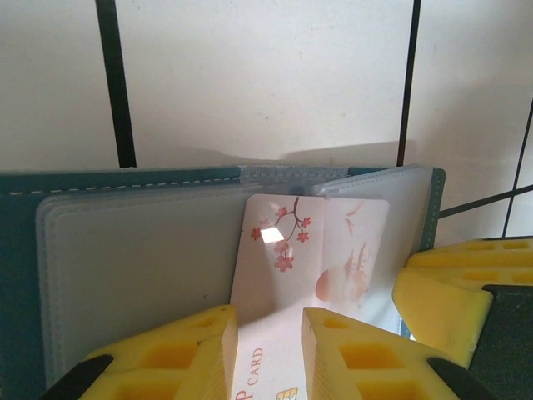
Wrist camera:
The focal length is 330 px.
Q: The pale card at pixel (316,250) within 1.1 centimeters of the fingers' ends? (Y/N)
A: N
